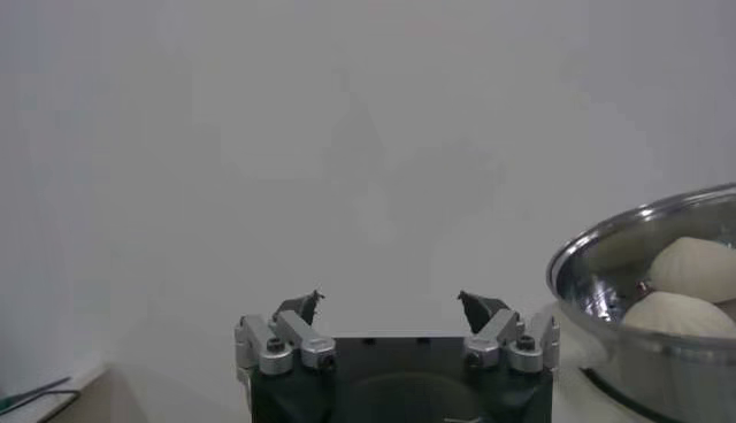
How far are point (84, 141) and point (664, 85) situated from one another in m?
0.882

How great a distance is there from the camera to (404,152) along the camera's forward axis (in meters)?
0.584

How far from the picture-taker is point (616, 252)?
0.419 metres

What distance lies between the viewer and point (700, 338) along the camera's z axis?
21.9 cm

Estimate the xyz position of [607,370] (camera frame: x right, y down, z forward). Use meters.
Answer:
(0.186, 0.123, 0.292)

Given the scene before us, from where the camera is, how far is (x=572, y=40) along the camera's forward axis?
1.807 ft

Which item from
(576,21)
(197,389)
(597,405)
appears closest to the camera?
(597,405)

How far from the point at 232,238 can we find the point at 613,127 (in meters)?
0.616

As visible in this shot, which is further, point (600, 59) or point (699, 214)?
point (600, 59)

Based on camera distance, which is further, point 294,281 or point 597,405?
point 294,281

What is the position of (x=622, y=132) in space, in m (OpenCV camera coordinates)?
(0.386, -0.123, 0.572)

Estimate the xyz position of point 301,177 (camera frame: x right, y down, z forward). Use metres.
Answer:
(-0.106, -0.055, 0.590)

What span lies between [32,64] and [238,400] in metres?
0.618

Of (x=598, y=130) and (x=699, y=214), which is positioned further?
(x=598, y=130)

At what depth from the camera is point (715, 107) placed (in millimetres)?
556

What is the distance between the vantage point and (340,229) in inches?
23.79

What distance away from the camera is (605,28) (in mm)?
545

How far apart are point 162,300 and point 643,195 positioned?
78.9cm

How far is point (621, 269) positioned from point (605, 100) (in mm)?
286

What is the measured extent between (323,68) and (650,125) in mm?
501

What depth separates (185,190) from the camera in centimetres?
59.2

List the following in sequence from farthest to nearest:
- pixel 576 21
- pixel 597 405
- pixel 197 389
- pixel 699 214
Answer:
pixel 197 389 > pixel 576 21 > pixel 699 214 > pixel 597 405

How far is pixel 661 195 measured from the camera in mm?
585
